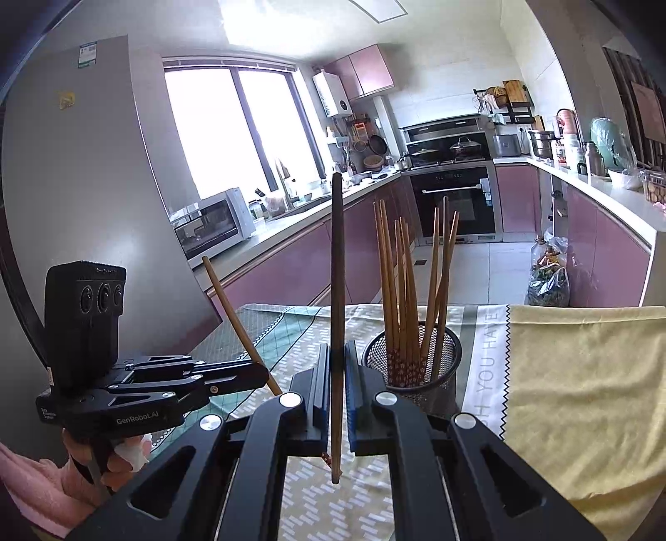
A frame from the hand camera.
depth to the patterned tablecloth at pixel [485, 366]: 0.27 m.
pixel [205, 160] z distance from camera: 1.37 m.
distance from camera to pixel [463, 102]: 1.88 m.
